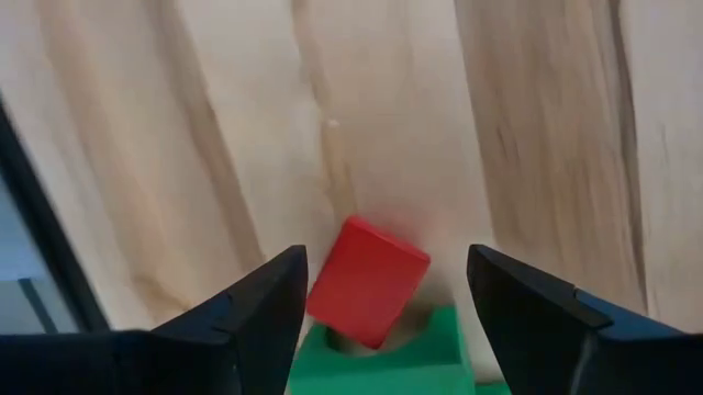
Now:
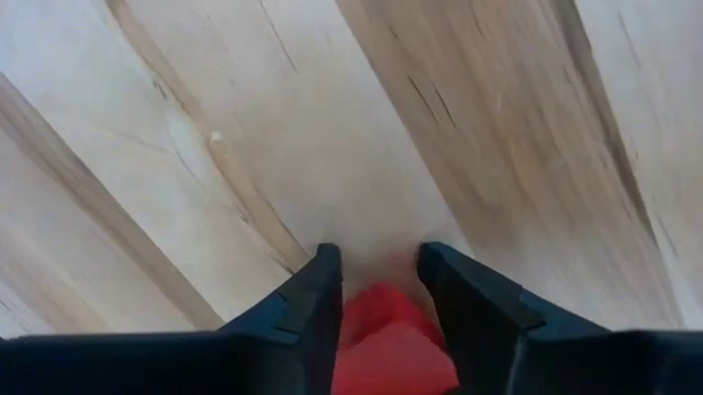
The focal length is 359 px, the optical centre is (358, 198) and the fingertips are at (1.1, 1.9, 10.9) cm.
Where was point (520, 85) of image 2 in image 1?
[577, 155]
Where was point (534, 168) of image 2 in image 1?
[570, 221]
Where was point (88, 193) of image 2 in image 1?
[203, 133]
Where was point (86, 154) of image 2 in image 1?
[219, 103]
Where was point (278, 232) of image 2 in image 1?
[348, 209]
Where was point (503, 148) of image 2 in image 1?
[550, 200]
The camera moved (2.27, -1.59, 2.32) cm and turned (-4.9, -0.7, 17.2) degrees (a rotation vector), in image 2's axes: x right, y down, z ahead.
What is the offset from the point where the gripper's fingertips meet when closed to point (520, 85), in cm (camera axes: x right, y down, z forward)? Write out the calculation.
Match in image 1: (577, 155)
Lens distortion: small
Corrected for the turn = (577, 155) rotated by (4.9, 0.7, -17.2) degrees = (560, 58)
Disparity in x = 560 - 520 = 40 px
Pixels from centre = 560 - 358 = 202 px
Depth = (focal length * move right - pixels from centre * move ahead) / disparity = (359 * 2.27 - 202 * 2.32) / 40 = (814.93 - 468.64) / 40 = 346.29 / 40 = 8.7 cm
Right of the camera = (x - centre x) * depth / focal length = (520 - 358) * 8.7 / 359 = 3.9 cm
Down from the camera = (y - centre y) * depth / focal length = (85 - 198) * 8.7 / 359 = -2.7 cm
From the fingertips = (right, down, depth) - fingertips = (3.9, -2.7, 8.7) - (1.1, 1.9, 10.9) = (2.8, -4.6, -2.2) cm
Between the fingers? no
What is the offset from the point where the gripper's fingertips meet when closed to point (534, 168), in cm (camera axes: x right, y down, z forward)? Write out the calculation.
Match in image 1: (570, 221)
Lens distortion: small
Corrected for the turn = (570, 221) rotated by (4.9, 0.7, -17.2) degrees = (570, 126)
Disparity in y = 126 - 168 = -42 px
Pixels from centre = 126 - 198 = -72 px
Depth = (focal length * move down - pixels from centre * move ahead) / disparity = (359 * (-1.59) - (-72) * 2.32) / (-42) = (-570.81 - (-167.04)) / (-42) = -403.77 / (-42) = 9.6 cm
Right of the camera = (x - centre x) * depth / focal length = (534 - 358) * 9.6 / 359 = 4.7 cm
Down from the camera = (y - centre y) * depth / focal length = (168 - 198) * 9.6 / 359 = -0.8 cm
From the fingertips = (right, down, depth) - fingertips = (4.7, -0.8, 9.6) - (1.1, 1.9, 10.9) = (3.6, -2.7, -1.3) cm
Between the fingers? no
